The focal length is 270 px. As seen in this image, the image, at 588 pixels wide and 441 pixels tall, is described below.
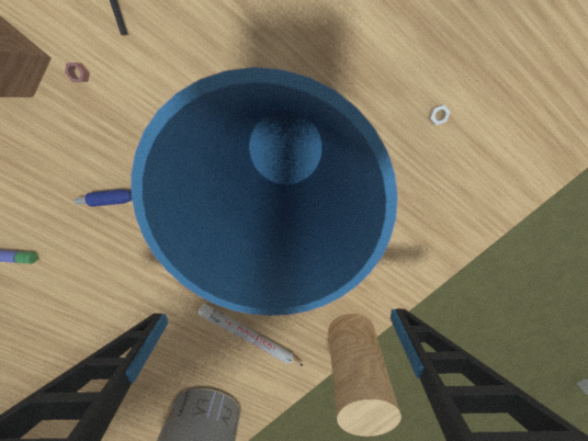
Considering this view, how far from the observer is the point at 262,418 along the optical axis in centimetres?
29.9

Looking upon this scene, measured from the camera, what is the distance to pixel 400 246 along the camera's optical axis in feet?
0.652

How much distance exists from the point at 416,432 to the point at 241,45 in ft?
8.277

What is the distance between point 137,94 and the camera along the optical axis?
0.159 metres

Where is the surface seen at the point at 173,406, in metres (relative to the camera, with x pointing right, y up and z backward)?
(-0.122, -0.187, -0.267)

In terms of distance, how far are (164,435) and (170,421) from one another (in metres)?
0.012

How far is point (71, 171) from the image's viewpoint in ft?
0.595

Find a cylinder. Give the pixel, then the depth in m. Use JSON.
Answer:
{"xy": [361, 378], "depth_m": 0.177}

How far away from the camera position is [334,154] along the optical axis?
12.9 centimetres

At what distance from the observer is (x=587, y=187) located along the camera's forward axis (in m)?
1.093

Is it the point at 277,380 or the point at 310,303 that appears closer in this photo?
the point at 310,303

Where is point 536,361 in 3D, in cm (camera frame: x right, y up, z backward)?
(140.3, -81.7, -153.8)

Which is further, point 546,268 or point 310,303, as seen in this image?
point 546,268

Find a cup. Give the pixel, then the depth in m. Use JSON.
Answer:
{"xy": [264, 191], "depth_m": 0.160}

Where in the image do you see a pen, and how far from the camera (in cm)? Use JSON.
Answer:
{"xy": [247, 334], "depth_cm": 23.1}

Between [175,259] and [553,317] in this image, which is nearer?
[175,259]

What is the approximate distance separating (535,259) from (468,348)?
623mm

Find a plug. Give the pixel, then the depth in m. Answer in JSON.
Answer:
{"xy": [105, 197], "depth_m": 0.178}

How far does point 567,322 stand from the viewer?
55.24 inches

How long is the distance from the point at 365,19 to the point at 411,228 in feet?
0.432

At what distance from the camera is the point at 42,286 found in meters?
0.226

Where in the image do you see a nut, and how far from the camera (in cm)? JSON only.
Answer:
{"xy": [443, 117], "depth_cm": 15.7}
